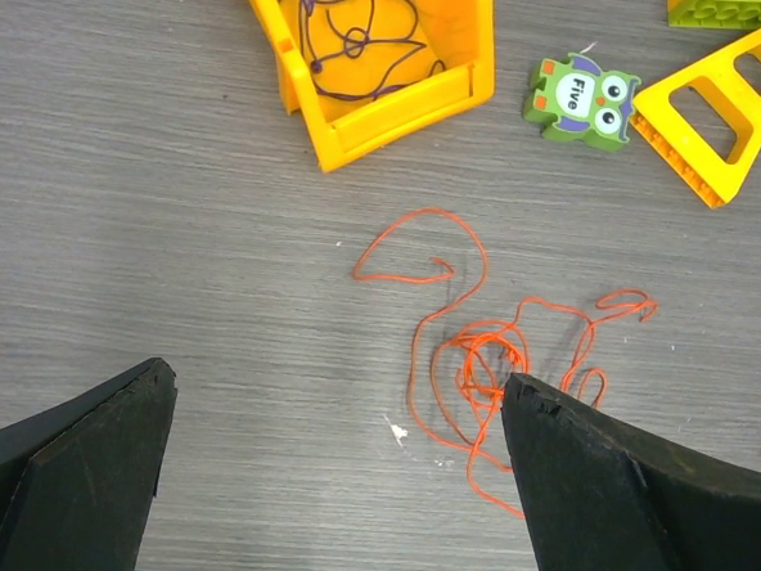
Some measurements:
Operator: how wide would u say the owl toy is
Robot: roughly 70 millimeters
